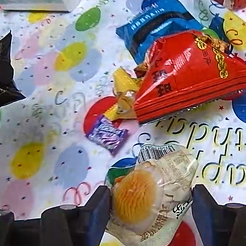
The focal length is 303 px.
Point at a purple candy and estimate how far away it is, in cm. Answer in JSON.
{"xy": [108, 134], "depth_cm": 28.9}
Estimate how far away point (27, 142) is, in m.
0.316
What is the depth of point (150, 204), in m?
0.123
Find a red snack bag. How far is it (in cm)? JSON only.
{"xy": [190, 78], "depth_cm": 24.3}
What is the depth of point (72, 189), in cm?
27.8
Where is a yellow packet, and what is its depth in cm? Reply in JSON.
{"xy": [124, 94], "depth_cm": 27.2}
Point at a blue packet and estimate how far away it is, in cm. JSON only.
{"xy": [158, 25], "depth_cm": 31.0}
